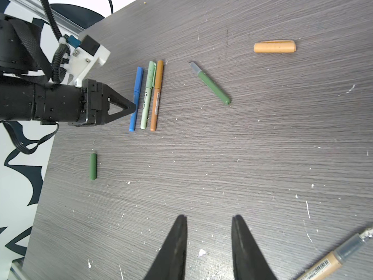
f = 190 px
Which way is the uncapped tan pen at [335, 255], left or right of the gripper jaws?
right
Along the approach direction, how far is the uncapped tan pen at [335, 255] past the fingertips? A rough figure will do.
4 centimetres
